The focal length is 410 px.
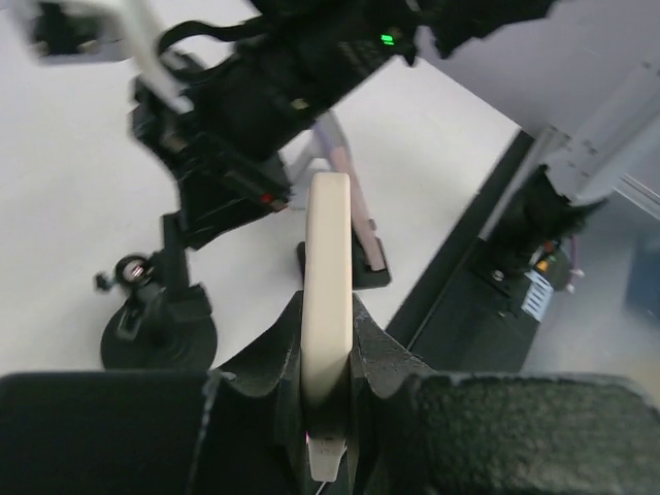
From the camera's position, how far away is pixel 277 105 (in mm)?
210

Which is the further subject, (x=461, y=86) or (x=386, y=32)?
(x=461, y=86)

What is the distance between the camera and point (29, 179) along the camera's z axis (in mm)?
460

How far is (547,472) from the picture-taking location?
2.9cm

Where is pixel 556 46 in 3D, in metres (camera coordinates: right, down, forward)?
(0.376, -0.347, 0.671)

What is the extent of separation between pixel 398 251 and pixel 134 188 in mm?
343

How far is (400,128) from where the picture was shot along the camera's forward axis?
2.149 ft

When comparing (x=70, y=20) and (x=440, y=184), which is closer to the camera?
(x=70, y=20)

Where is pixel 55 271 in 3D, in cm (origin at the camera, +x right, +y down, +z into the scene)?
(-29.2, 1.9, 42.1)

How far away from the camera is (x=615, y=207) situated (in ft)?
2.28

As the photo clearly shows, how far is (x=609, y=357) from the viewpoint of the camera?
0.55 m

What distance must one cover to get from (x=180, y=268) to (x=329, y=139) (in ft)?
0.71

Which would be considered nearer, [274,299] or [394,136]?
[274,299]

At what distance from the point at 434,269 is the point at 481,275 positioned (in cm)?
6.5

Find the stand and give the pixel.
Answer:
(155, 325)

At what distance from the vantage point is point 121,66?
569mm

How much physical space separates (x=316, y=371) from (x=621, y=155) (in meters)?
0.43

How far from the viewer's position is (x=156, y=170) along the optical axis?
50.6 cm

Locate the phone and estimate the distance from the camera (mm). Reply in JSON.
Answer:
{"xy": [328, 258], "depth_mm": 106}
